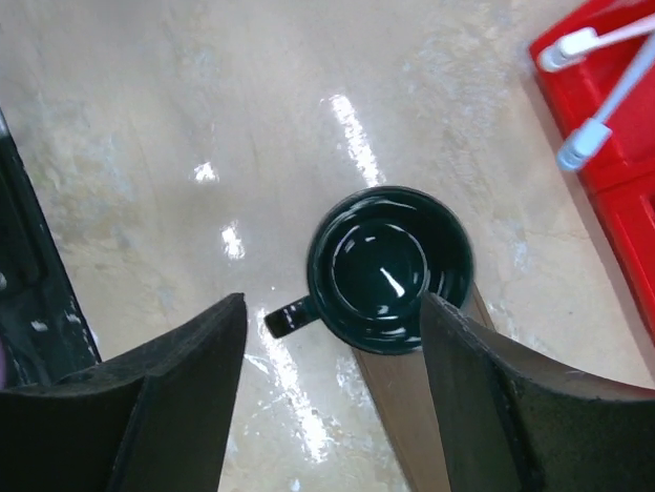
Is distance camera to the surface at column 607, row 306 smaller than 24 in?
Yes.
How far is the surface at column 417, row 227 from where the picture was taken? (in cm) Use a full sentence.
The camera is separated from the surface at column 417, row 227 by 25.2 cm.
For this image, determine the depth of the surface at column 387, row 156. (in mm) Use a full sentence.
The surface at column 387, row 156 is at a depth of 332 mm.
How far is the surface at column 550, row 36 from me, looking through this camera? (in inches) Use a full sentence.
The surface at column 550, row 36 has a depth from the camera of 11.3 in.
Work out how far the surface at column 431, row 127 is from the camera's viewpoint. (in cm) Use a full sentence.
From where the picture was taken, the surface at column 431, row 127 is about 33.0 cm away.
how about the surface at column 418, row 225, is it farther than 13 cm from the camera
Yes.
